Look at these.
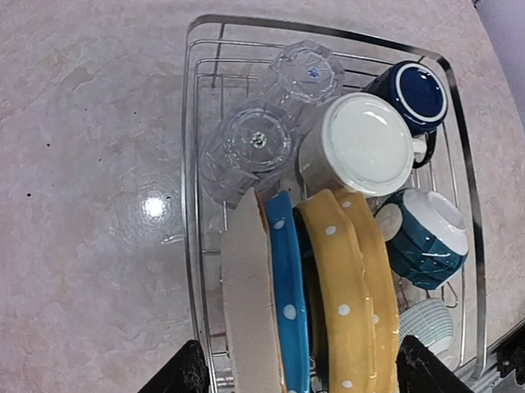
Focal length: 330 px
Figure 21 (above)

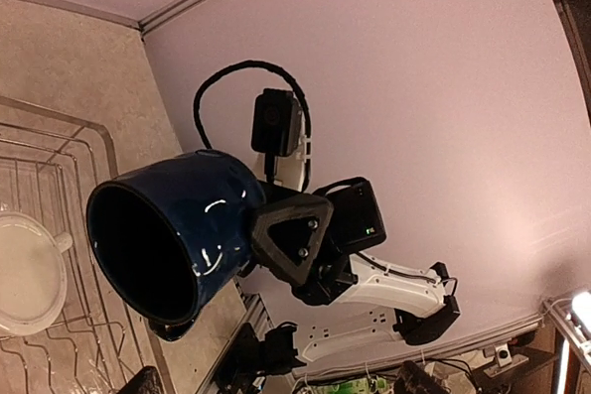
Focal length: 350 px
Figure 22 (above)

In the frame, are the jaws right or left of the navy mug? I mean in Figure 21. Left.
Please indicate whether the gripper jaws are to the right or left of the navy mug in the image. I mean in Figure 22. Right.
